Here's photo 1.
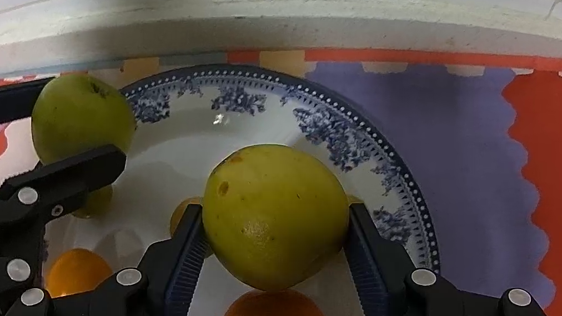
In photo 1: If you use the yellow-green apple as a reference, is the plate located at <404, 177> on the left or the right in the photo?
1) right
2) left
1) right
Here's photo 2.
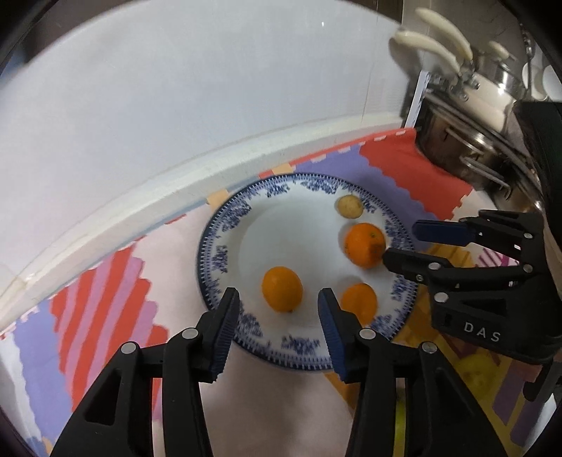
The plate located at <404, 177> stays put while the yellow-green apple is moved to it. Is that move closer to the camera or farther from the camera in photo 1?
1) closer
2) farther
2) farther
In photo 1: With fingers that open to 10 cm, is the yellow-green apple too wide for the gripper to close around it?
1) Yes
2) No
2) No
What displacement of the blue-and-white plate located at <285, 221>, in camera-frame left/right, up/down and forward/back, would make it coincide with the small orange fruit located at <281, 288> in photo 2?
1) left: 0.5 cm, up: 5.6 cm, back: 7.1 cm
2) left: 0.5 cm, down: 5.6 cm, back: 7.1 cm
2) left: 0.5 cm, down: 5.6 cm, back: 7.1 cm
